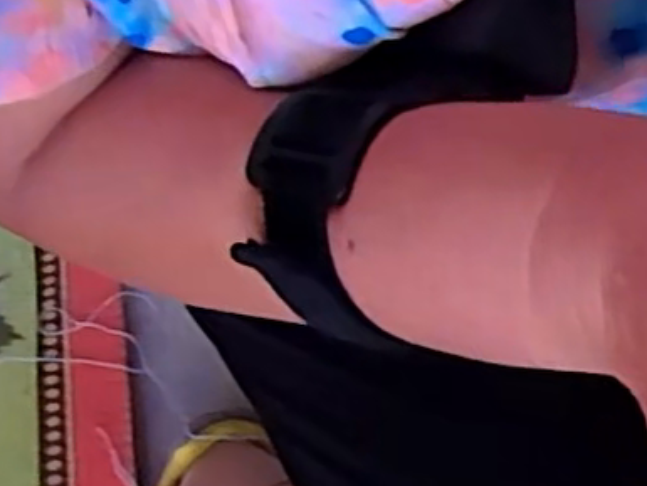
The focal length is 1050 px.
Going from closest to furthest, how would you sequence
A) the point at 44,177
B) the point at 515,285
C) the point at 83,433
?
the point at 515,285, the point at 44,177, the point at 83,433

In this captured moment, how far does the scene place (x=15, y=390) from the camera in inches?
27.64

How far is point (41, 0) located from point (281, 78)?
0.223 feet

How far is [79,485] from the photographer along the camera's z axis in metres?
0.642

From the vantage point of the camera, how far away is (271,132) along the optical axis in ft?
0.885

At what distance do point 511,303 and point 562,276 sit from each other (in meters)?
0.016

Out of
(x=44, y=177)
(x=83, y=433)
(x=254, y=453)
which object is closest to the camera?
(x=44, y=177)

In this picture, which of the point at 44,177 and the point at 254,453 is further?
the point at 254,453

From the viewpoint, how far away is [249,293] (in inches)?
11.81

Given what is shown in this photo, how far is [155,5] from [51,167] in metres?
0.059

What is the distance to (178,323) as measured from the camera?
2.361 feet

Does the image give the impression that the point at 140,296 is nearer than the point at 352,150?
No

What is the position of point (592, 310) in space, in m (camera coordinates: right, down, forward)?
(0.050, 0.013, 0.200)

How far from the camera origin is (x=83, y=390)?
2.231 feet

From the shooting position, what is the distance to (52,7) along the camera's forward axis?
0.936ft

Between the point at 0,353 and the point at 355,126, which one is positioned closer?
the point at 355,126

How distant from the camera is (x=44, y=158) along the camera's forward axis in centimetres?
31.9

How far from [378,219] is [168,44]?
0.364 feet

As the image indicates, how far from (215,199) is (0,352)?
0.467m

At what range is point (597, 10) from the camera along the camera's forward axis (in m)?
0.290

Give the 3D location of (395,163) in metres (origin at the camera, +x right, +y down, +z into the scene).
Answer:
(0.016, -0.018, 0.243)

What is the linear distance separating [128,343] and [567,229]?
535mm

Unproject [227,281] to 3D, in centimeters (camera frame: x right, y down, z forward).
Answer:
(-2.8, 1.1, 30.1)
